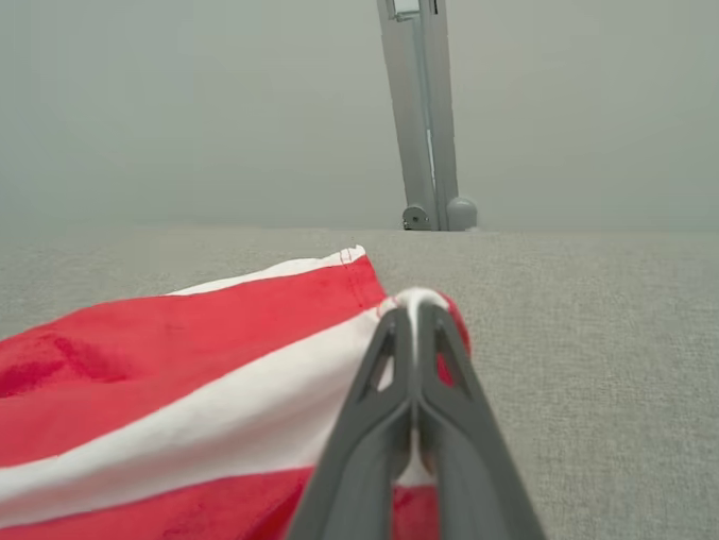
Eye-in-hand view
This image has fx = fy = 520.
depth from camera for the spot at pixel <561, 110>
a) 59.2 cm b) 36.1 cm
=> a)
What depth does the camera see the spot at pixel <650, 420> at?
a) 5.5 cm b) 10.9 cm c) 21.6 cm
=> c)
Is the spot at pixel <127, 211> or the spot at pixel <309, 279> the nearer one?
a) the spot at pixel <127, 211> b) the spot at pixel <309, 279>
=> b)
distance from camera to the spot at pixel <73, 195>?
a) 92.1 cm b) 65.6 cm
=> a)
If I'm looking through this camera, how far away is the spot at pixel <480, 280>?
a) 49.5 cm b) 32.6 cm
=> b)
How far off is the spot at pixel <599, 304> from whoever took this picture?
a) 16.3 cm b) 28.7 cm
=> b)
